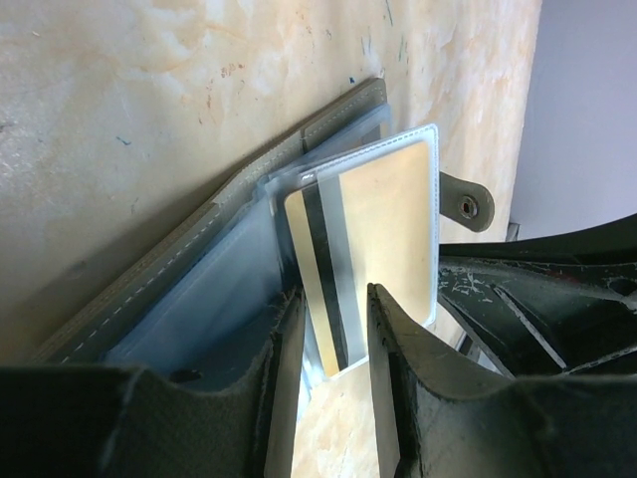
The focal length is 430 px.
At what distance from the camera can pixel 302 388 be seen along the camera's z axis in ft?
0.562

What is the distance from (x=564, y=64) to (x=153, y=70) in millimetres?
575

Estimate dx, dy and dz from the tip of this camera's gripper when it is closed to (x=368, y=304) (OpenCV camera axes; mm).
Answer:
(12, 4, 2)

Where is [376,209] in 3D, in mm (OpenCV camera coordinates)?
(20, -10, 145)

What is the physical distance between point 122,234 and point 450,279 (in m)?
0.132

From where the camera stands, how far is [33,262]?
0.080m

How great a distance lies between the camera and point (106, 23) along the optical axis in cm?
8.2

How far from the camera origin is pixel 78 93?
8.0cm

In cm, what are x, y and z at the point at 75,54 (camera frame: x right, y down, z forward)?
(-4.4, -3.3, 7.8)

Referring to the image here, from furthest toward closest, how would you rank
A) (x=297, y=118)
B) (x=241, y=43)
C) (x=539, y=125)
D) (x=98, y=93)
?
(x=539, y=125)
(x=297, y=118)
(x=241, y=43)
(x=98, y=93)

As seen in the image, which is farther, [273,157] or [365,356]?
[365,356]

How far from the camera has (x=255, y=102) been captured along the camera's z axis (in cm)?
12.0

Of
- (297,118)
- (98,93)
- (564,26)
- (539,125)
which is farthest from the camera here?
(539,125)

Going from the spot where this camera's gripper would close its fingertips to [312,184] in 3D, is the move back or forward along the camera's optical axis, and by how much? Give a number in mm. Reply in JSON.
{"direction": "back", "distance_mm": 22}

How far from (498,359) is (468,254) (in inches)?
2.05

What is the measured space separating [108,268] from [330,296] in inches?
3.10

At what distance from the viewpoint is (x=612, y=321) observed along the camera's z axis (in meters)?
0.172

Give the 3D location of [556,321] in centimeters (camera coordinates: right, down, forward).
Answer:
(10.3, 3.6, 18.1)

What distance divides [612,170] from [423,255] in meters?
0.522

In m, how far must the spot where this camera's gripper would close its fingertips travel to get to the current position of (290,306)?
0.030

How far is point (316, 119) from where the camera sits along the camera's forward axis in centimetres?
14.4

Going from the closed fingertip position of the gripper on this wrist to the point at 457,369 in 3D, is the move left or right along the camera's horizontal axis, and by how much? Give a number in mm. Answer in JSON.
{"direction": "right", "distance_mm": 19}

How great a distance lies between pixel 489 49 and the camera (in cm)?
30.7

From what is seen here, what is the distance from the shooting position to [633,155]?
525mm

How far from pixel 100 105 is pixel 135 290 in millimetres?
40

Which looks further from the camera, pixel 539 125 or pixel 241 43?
pixel 539 125

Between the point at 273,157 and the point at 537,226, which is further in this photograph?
the point at 537,226
